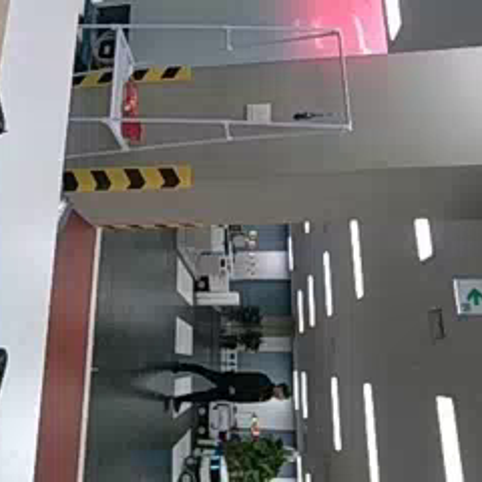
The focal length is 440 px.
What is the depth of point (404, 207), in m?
2.583
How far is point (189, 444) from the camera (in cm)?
783.5
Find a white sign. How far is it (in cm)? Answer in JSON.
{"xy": [476, 302], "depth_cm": 273.1}
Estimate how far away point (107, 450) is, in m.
3.425
